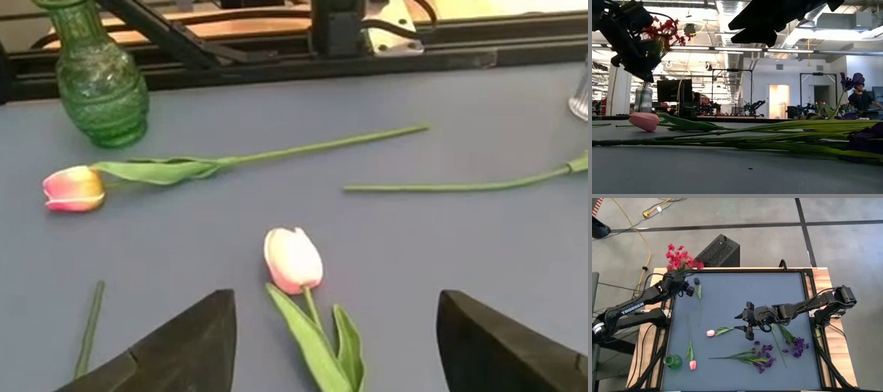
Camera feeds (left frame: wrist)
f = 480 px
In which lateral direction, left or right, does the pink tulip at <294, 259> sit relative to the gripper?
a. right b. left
b
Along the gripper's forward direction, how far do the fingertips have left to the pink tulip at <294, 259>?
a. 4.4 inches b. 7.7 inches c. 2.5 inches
b
